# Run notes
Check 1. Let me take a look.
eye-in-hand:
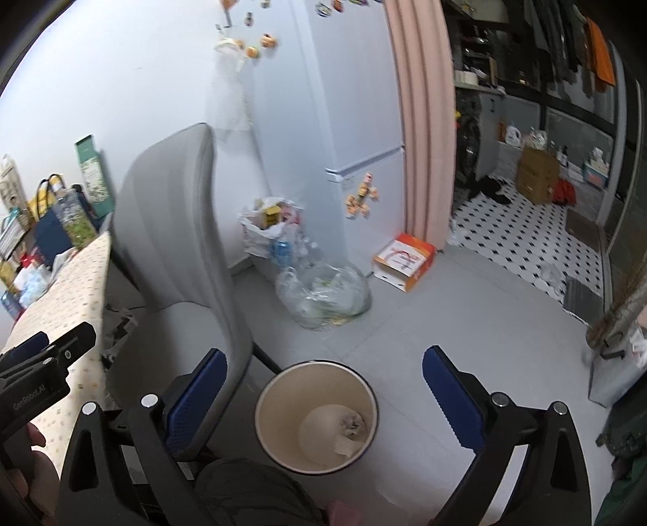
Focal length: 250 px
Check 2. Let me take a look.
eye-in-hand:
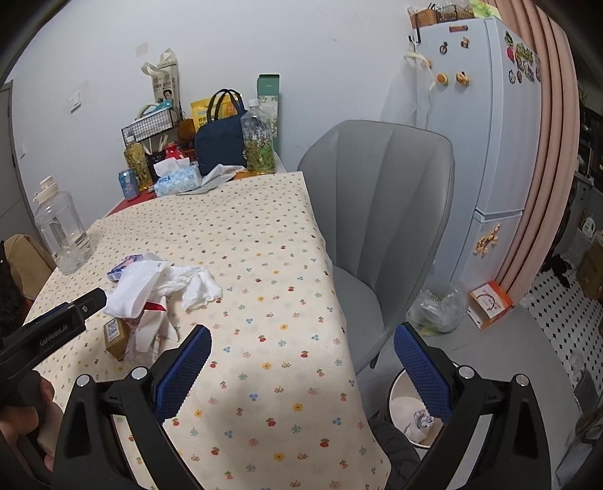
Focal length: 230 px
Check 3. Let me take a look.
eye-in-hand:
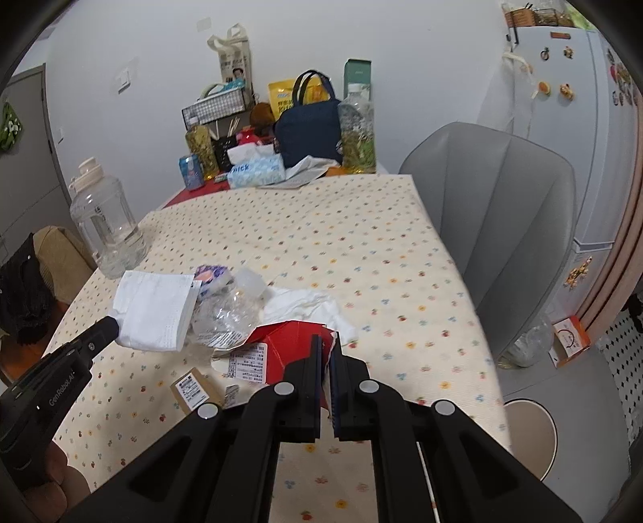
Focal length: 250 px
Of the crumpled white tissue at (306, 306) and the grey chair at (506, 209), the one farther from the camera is the grey chair.
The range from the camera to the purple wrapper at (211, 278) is 27.6 centimetres.
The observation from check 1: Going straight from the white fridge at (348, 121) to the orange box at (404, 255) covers 68.1 centimetres.
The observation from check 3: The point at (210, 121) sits 71.5 centimetres from the camera.
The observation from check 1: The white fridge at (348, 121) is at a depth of 73.1 centimetres.
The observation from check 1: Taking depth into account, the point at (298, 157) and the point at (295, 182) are 13.8 centimetres apart.
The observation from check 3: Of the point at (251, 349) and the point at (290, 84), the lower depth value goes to the point at (251, 349).
